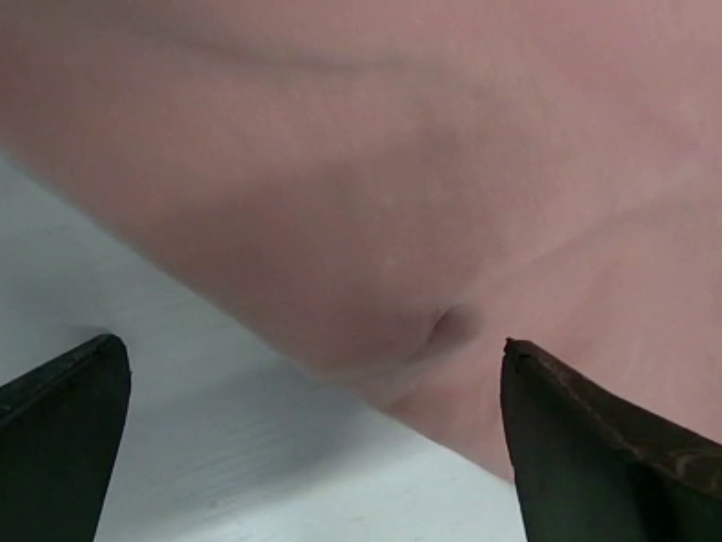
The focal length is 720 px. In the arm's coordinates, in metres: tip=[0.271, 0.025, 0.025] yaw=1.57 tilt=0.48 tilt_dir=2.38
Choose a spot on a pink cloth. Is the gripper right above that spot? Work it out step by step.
Pink cloth: pixel (430, 95)
Where the gripper would land: (292, 318)
Gap right in the picture ≈ 0.030 m
Gap up in the picture ≈ 0.049 m
Picture right, in the arm's axes = (cos(yaw), sin(yaw)) = (cos(1.57), sin(1.57)) = (0.001, 1.000)
Picture up, in the arm's axes = (-sin(yaw), cos(yaw)) = (-1.000, 0.001)
Move = gap right * picture right + gap up * picture up = 0.030 * (0.001, 1.000) + 0.049 * (-1.000, 0.001) = (-0.049, 0.030) m
Target = tip + move = (0.271, 0.025) + (-0.049, 0.030) = (0.222, 0.055) m
Length of the move = sqrt((-0.049)^2 + 0.030^2) = 0.057 m
Lined up (within 0.02 m)? 0.057 >= 0.02, so no
